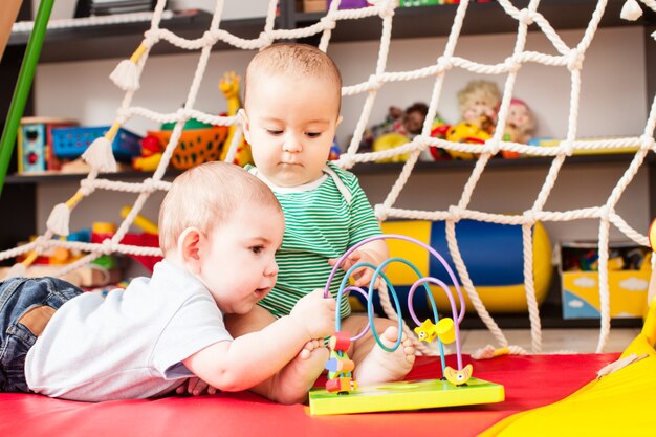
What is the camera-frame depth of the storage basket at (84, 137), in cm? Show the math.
Opposite edges: (52, 140), (140, 145)
True size across the view: about 24.2 cm
Apparent size = sqrt((140 - 52)^2 + (145 - 140)^2) = 88 px
Focal length: about 810 px
Depth = focal length * true size / apparent size = 810 * 24.2 / 88 = 222.8 cm
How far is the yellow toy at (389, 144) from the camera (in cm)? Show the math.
Opposite edges: (374, 141), (410, 141)
True size across the view: about 9.5 cm
Apparent size = 410 - 374 = 36 px
Depth = focal length * true size / apparent size = 810 * 9.5 / 36 = 213.8 cm
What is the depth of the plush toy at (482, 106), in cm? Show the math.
Opposite edges: (488, 80), (488, 133)
True size across the view: about 14.2 cm
Apparent size = 133 - 80 = 53 px
Depth = focal length * true size / apparent size = 810 * 14.2 / 53 = 217.0 cm
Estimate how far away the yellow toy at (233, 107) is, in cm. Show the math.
Opposite edges: (226, 72), (239, 165)
True size across the view: about 24.4 cm
Apparent size = sqrt((239 - 226)^2 + (165 - 72)^2) = 94 px
Depth = focal length * true size / apparent size = 810 * 24.4 / 94 = 210.3 cm
